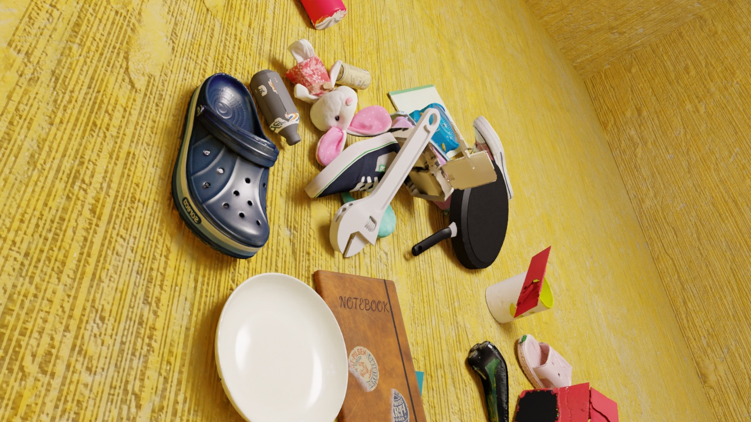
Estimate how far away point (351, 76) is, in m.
0.96
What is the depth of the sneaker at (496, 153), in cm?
125.5
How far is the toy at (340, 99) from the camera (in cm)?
85.0
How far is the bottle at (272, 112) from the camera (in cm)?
76.4
